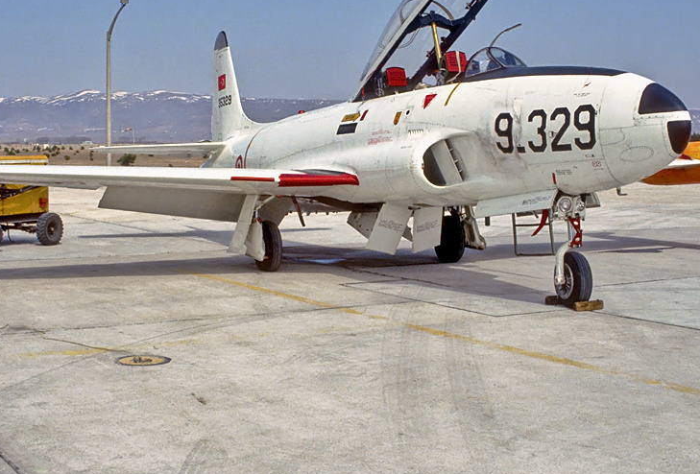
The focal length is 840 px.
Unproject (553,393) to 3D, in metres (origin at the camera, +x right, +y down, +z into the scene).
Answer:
(1.38, 1.07, 5.74)

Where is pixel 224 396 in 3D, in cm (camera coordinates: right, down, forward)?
(-85, 107, 563)

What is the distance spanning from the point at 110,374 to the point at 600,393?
3488 millimetres

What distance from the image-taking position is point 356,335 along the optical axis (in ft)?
25.2

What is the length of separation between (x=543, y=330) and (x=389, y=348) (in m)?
1.67

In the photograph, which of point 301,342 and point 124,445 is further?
point 301,342

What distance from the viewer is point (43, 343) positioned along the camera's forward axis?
7168mm

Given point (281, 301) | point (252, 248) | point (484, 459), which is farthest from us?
point (252, 248)

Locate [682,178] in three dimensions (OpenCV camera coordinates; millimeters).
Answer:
(6273, -1100, 15924)

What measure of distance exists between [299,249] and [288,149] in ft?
8.30

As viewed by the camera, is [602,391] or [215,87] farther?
[215,87]

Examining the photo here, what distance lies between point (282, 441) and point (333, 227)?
14638mm

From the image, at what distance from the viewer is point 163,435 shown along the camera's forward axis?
479 centimetres

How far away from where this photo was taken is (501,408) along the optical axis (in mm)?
5404

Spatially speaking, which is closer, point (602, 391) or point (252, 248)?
point (602, 391)

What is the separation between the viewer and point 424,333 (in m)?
7.73

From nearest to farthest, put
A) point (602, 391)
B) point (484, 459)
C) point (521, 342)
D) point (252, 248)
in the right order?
point (484, 459)
point (602, 391)
point (521, 342)
point (252, 248)

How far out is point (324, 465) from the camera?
14.2ft

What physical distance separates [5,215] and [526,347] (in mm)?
10941

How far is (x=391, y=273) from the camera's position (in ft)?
38.9

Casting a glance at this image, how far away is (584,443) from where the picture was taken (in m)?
4.72

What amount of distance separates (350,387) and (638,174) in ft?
14.3

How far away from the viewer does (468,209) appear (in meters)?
12.0
